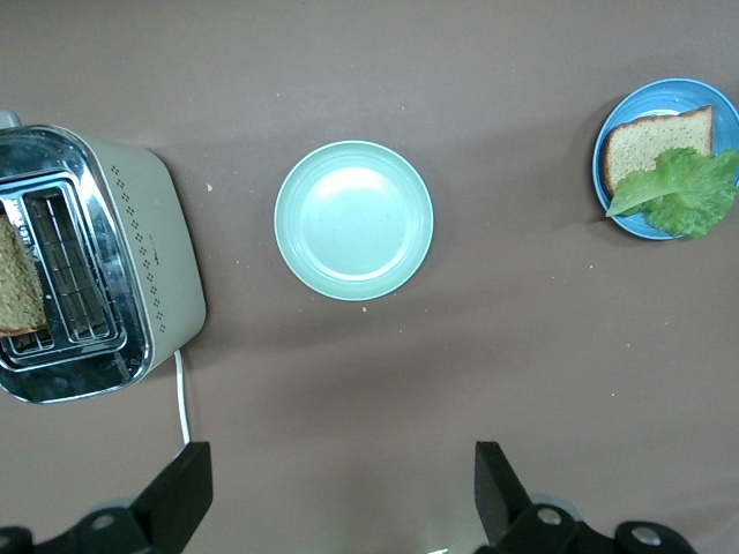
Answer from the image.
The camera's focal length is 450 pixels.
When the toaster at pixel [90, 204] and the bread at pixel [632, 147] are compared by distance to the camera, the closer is the toaster.
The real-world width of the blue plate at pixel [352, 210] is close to 198 mm.
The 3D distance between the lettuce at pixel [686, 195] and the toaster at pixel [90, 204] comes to 662 mm.
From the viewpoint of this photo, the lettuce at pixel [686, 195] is 554 mm away.
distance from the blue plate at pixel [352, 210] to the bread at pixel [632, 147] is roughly 363 mm
